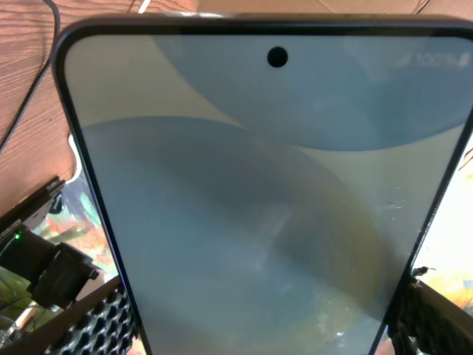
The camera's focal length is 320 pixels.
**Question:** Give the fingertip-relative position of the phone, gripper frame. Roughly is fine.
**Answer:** The fingertips need to go 1 cm to the right, 5 cm up and 1 cm back.

